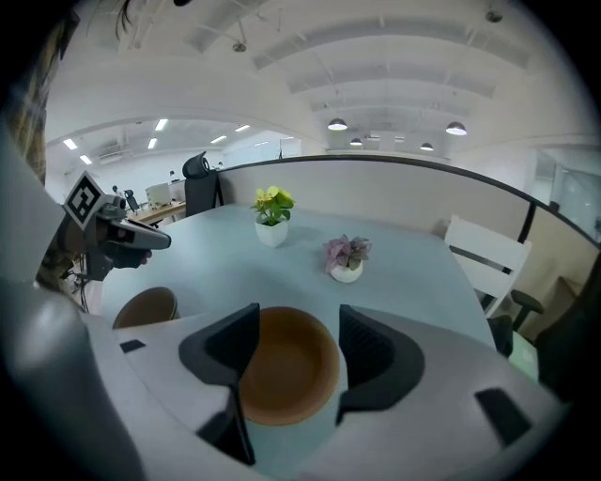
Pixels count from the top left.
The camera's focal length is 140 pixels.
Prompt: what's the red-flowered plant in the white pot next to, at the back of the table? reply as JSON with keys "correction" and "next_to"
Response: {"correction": "the plant at the back has yellow flowers and green leaves, not red flowers", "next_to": "the small purple plant in a white pot, which is to its right and nearer the camera"}

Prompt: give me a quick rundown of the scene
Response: Wide fisheye view of a bright office, with a dark two-fingered gripper over a brown bowl on a pale blue table. Two small potted plants sit further back and another brown bowl is at the left, near a second device with a black and white marker. Behind the table there's a low partition, some chairs and a white ceiling with hanging lamps.

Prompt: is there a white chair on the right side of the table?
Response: Yes, a white slatted chair is at the table's right edge.

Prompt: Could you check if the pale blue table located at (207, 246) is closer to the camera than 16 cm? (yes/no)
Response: no

